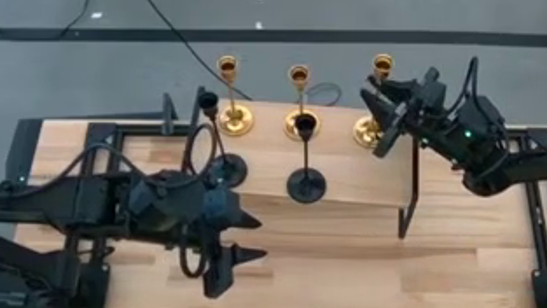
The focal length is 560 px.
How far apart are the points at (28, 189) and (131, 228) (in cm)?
12.8
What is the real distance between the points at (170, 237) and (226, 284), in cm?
9.6
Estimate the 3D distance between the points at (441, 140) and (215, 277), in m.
0.433
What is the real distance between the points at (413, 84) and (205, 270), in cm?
46.7
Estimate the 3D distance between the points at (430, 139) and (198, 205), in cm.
40.4
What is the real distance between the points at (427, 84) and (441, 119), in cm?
7.0
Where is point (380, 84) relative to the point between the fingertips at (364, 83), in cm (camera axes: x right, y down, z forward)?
2.7, 0.2, 0.6
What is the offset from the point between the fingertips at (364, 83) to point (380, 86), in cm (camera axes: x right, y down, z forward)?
2.8, 0.4, 1.0
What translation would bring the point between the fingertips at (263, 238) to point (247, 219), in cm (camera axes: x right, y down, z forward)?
-2.3, -2.9, -0.8
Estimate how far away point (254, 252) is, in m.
0.797
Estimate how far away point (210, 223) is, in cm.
71.5
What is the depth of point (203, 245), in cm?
76.0
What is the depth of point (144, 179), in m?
0.638
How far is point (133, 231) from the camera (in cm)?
70.0
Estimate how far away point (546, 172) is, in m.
0.797
